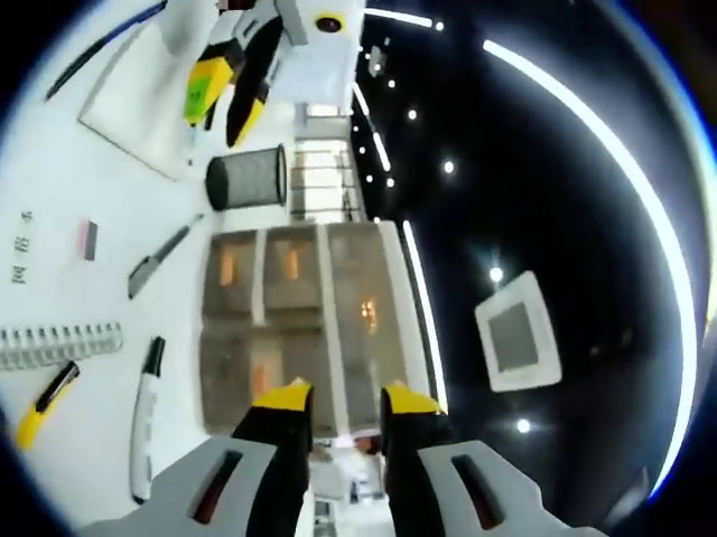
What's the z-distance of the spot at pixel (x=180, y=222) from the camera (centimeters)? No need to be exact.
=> 19 centimeters, roughly.
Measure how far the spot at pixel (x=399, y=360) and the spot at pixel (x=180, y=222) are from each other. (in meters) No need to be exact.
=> About 0.25 meters apart.
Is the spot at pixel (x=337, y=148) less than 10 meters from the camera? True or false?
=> true
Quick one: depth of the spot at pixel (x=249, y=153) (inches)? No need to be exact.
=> Maybe 10 inches.
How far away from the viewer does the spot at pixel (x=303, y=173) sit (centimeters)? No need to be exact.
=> Approximately 556 centimeters.
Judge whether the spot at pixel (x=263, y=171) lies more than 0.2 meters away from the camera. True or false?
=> true
